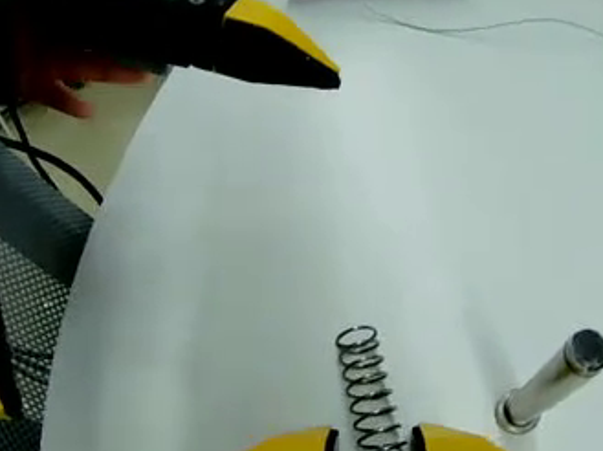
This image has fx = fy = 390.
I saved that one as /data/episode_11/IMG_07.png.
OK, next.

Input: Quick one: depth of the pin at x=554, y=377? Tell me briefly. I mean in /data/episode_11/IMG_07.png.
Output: Depth: 7.4 cm.
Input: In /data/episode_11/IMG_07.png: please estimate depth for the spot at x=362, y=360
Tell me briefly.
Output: 13.4 cm.
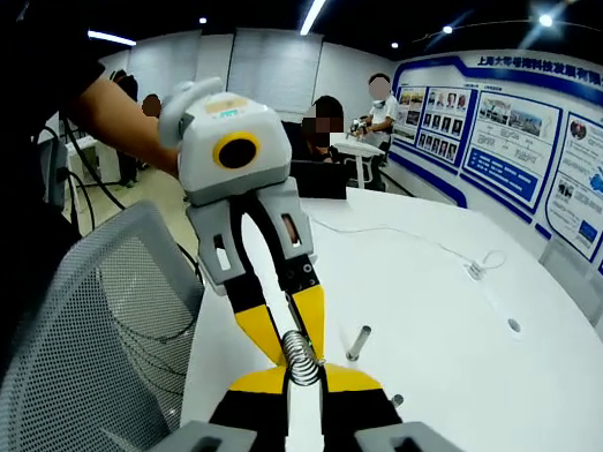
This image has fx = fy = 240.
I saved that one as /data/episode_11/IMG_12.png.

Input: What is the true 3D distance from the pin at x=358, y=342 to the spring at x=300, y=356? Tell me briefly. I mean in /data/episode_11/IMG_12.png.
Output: Around 16.9 cm.
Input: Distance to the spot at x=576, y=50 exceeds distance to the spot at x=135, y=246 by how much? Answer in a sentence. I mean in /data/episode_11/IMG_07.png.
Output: It's 8.8 cm deeper.
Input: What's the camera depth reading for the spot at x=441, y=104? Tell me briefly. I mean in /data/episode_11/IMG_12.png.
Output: Roughly 275.2 cm.
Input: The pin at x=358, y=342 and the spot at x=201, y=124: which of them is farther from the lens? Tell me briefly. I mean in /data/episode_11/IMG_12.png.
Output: Probably the pin at x=358, y=342.
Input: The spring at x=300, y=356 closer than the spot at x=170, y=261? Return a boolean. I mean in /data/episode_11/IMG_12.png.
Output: true
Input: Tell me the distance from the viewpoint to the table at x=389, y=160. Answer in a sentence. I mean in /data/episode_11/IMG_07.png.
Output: It's 20.5 cm away.
